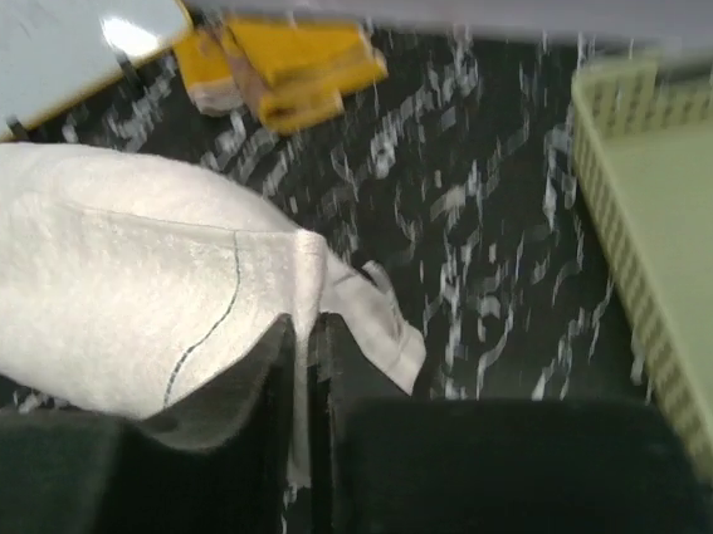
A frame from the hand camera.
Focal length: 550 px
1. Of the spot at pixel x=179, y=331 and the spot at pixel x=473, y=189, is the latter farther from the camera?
Yes
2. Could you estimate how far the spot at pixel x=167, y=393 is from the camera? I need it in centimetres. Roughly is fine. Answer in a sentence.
Looking through the camera, the spot at pixel x=167, y=393 is about 19cm away.
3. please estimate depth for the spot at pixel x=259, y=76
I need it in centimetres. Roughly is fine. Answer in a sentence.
Looking through the camera, the spot at pixel x=259, y=76 is about 57cm away.
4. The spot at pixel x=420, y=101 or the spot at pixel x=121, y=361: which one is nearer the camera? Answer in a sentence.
Depth-wise, of the spot at pixel x=420, y=101 and the spot at pixel x=121, y=361, the nearer is the spot at pixel x=121, y=361.
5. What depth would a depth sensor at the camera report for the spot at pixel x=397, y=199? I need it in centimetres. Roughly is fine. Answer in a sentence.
Measured from the camera, the spot at pixel x=397, y=199 is 50cm away.
